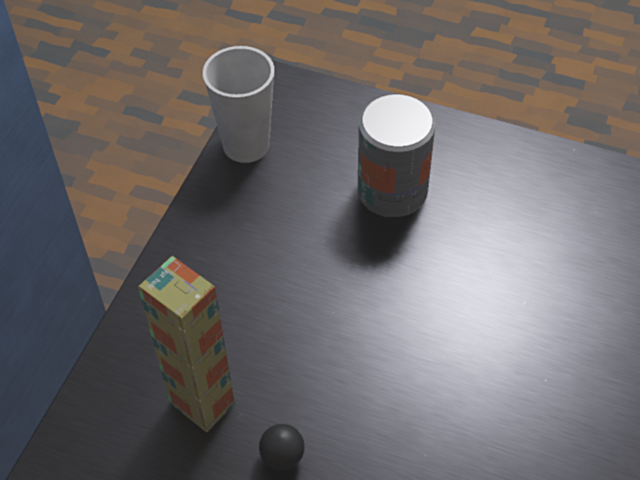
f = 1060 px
How much is the distance from the ball near (281,447) to the box near (188,342)? Roughly is fine. Say it as you would aloud.
Answer:
fourteen centimetres
How much is the distance from pixel (276,310) to the cup near (242,111)? Roughly is fine. Say it as you would aloud.
Answer:
twenty centimetres
How much is the distance from pixel (255,132) to the can near (395,155)? Roughly is fine. Say it as you would aloud.
Answer:
seventeen centimetres
How much is the distance from pixel (592,291) to pixel (265,128)? Roughly is fine. Say it as you would aloud.
Answer:
thirty-seven centimetres
How much is the distance from pixel (595,26) to pixel (357,113)? Roughly is fine. Say it as you would aloud.
Answer:
one hundred fifty-six centimetres
Looking at this photo, what's the depth of the ball near (281,447)? Roughly is fine. Say it as you would aloud.
Answer:
ninety centimetres
